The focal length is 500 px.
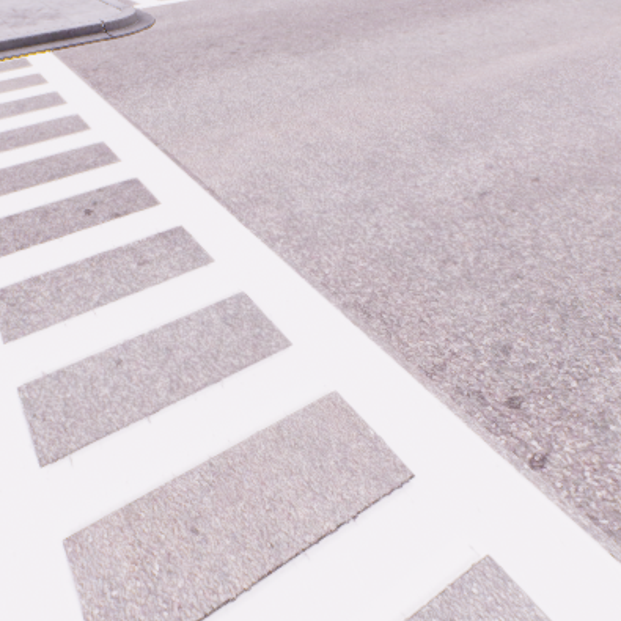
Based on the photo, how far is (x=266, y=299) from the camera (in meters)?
4.32

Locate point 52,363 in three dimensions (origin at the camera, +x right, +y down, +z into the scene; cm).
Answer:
(-198, 42, 387)

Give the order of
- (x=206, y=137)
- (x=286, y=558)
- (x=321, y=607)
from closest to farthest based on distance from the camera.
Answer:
(x=321, y=607) < (x=286, y=558) < (x=206, y=137)

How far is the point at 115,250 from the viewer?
504cm

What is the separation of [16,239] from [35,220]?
0.37m

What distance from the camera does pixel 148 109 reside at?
26.6 feet

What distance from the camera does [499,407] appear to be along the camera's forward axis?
330cm

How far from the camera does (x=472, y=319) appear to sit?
397 cm

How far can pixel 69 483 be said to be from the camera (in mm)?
3058

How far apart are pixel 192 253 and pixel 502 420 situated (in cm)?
319

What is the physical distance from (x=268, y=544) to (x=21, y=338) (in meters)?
2.76

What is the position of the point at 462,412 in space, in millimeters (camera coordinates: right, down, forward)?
(1013, 687, 3290)

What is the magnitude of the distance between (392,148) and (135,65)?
20.4 feet

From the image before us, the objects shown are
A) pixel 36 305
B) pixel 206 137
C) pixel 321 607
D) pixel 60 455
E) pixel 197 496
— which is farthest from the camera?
pixel 206 137

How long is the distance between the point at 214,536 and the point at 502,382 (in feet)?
7.03

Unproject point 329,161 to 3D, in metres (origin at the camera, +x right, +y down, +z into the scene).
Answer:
(0.24, -1.82, 6.31)

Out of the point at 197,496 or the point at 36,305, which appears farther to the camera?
the point at 36,305

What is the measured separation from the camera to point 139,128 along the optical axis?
24.6 ft

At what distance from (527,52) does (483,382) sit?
8152 mm

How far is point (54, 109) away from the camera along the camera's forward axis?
8.33 metres

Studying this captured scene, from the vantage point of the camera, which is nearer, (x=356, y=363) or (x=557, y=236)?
(x=356, y=363)

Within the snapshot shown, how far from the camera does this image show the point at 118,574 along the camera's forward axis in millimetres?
2614

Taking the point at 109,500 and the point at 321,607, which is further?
the point at 109,500
